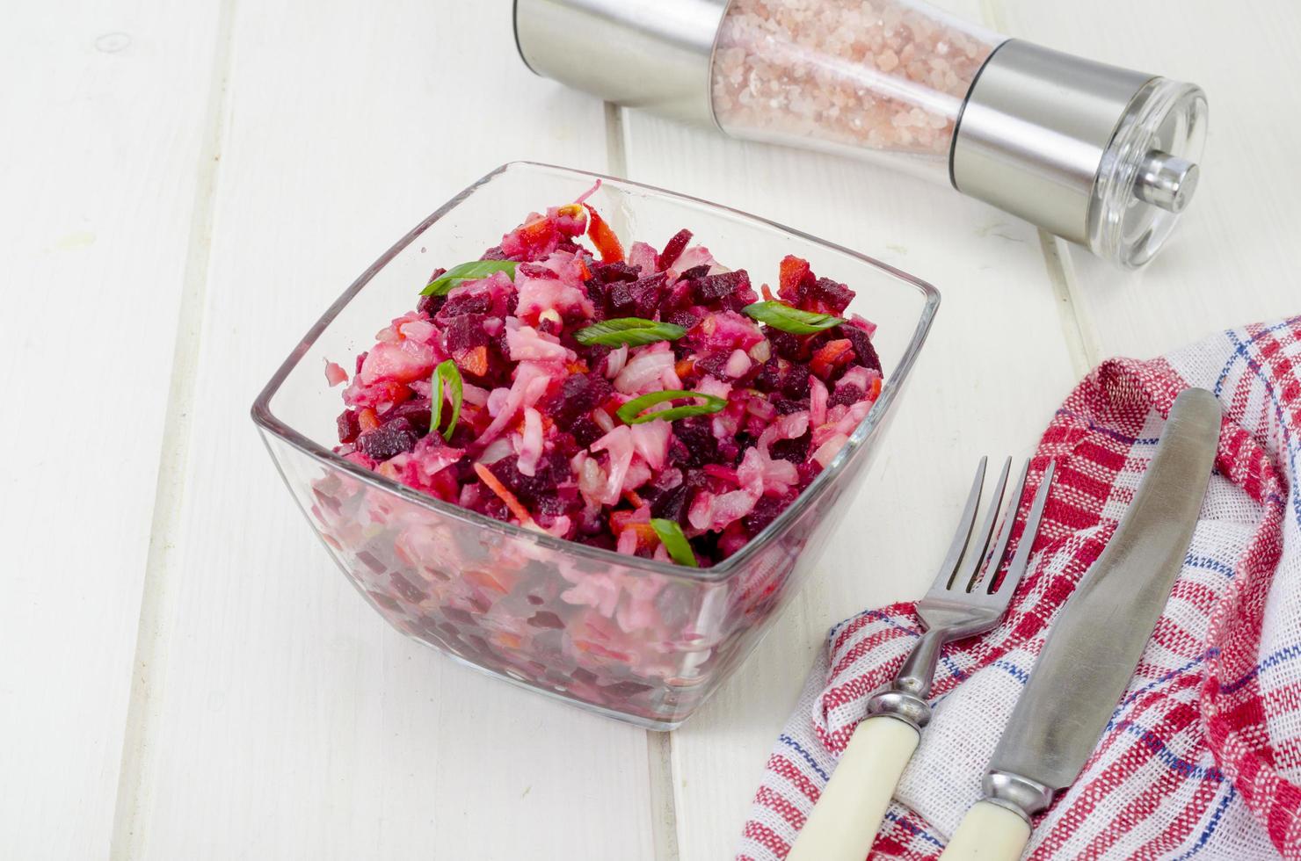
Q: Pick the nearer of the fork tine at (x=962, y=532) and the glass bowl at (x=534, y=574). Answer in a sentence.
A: The glass bowl sits closer.
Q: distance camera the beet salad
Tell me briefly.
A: Looks like 0.424 m.
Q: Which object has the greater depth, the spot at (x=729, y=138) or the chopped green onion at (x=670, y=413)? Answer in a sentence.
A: That's the spot at (x=729, y=138).
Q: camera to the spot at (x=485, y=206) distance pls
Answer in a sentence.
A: It's about 0.497 m away.
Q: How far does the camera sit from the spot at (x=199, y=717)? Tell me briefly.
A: 0.458 m.
